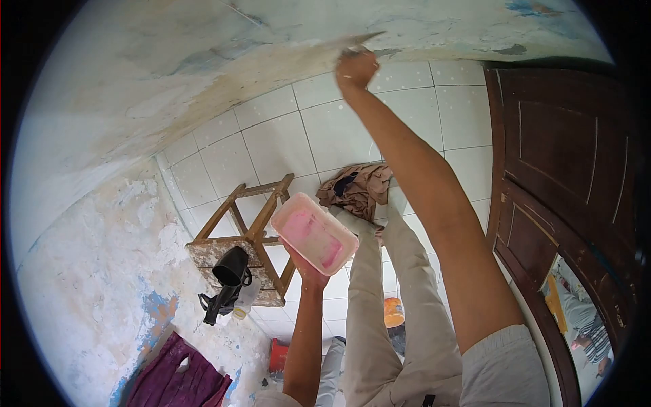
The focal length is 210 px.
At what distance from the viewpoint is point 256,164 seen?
96.6 centimetres

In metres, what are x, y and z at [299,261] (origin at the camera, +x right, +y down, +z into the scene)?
(-0.069, 0.112, 0.456)

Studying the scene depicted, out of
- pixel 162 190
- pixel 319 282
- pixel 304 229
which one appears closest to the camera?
pixel 319 282

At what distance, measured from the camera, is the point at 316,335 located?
398 millimetres

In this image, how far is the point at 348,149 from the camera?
0.891 meters

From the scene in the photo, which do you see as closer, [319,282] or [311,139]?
[319,282]

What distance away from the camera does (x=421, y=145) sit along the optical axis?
246 millimetres

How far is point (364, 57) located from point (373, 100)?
0.102 metres

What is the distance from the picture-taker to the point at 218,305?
468 millimetres

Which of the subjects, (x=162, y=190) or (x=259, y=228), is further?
(x=162, y=190)

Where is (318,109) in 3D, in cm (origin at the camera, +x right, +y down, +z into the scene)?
(-4.9, -43.4, 81.7)

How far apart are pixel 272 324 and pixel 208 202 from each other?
129.3 centimetres

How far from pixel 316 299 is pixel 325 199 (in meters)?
0.605

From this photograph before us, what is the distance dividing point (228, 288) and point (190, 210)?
3.067 feet

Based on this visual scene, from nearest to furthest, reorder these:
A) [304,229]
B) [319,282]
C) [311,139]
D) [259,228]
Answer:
[319,282] → [304,229] → [259,228] → [311,139]

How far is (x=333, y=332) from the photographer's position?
173.3cm

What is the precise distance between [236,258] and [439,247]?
0.487 meters

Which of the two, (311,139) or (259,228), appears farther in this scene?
(311,139)

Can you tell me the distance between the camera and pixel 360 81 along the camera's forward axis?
0.966 feet

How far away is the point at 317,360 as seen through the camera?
36.7 centimetres

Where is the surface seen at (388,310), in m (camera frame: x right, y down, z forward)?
(0.391, 0.672, 1.263)

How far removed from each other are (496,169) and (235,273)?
1.193 m

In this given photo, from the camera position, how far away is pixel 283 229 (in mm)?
509
